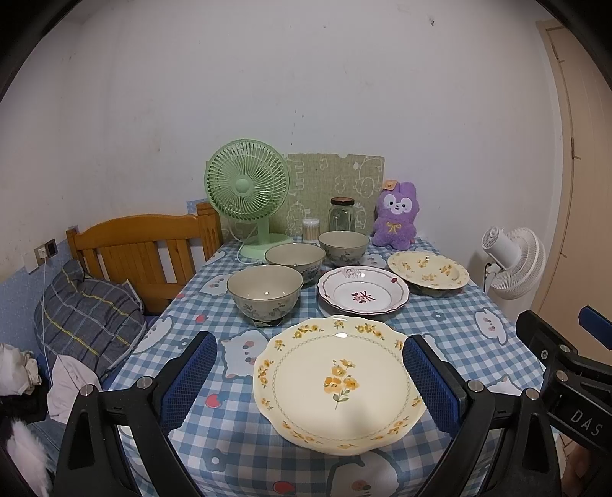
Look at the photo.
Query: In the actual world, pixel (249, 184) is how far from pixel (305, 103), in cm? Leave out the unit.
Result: 36.0
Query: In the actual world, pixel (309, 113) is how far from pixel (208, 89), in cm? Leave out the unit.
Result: 36.1
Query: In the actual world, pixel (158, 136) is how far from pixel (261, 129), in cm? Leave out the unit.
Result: 39.6
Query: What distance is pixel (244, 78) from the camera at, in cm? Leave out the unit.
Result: 55.9
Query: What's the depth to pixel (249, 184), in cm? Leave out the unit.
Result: 50.8
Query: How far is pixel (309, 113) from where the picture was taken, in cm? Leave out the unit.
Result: 62.4
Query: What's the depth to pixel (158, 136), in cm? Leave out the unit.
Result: 62.5
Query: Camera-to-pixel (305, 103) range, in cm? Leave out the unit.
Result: 60.8
